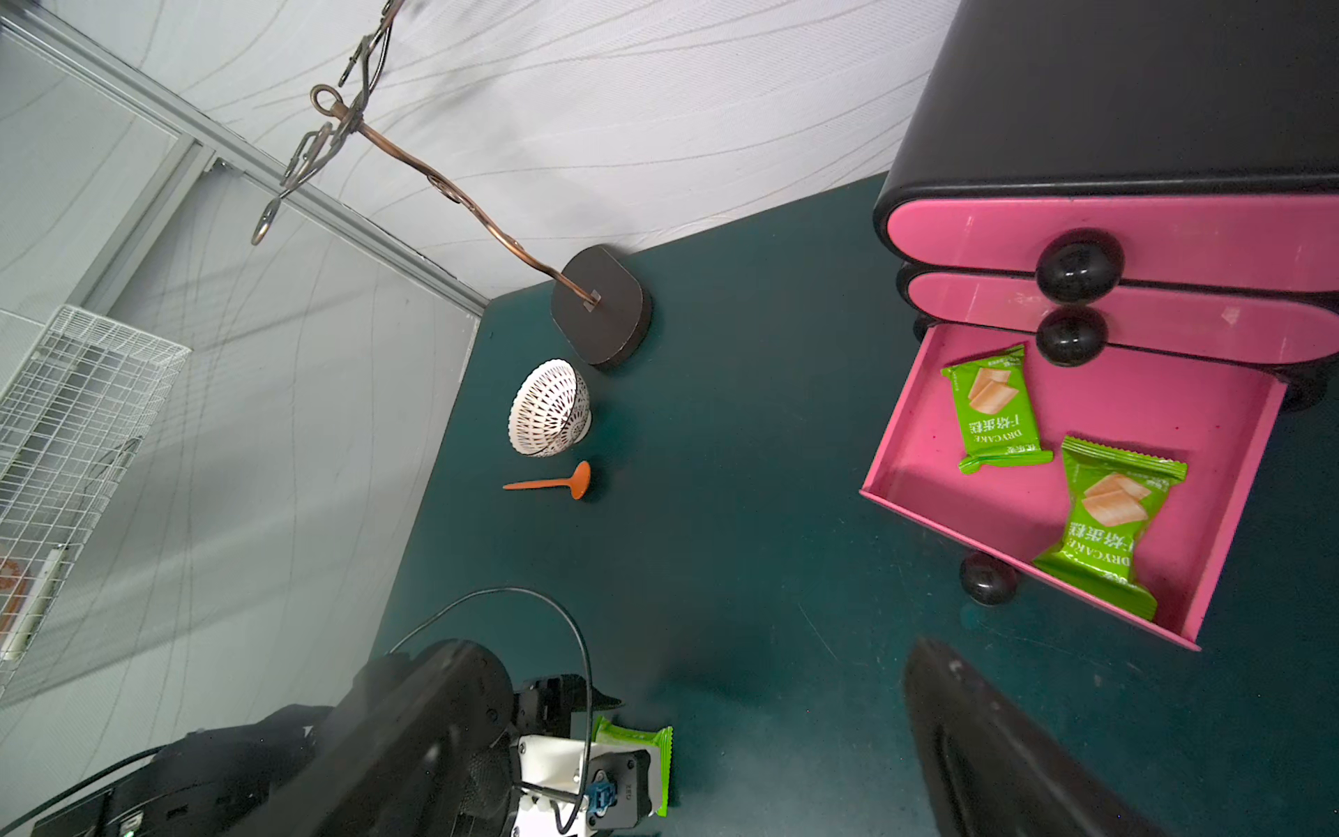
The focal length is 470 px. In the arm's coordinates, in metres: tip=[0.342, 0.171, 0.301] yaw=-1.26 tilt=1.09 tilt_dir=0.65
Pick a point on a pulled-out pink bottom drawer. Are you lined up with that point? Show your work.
Pulled-out pink bottom drawer: at (1159, 413)
Spot straight below the gripper: (920, 696)
Error right in the image ~ 0.170 m
Error up in the image ~ 0.140 m
Image right, in the arm's axes = (cos(yaw), sin(yaw)) = (cos(-1.26), sin(-1.26)) = (0.306, -0.952)
Image up, in the arm's axes = (-sin(yaw), cos(yaw)) = (0.952, 0.306)
Move = error right * image right + error up * image up = 0.170 * (0.306, -0.952) + 0.140 * (0.952, 0.306) = (0.185, -0.119) m
Goal = tip + move = (0.342, 0.171) + (0.185, -0.119) = (0.527, 0.052) m
Distance to move = sqrt(0.185**2 + (-0.119)**2) = 0.220 m
Lined up (within 0.02 m)? 0.220 >= 0.02, so no
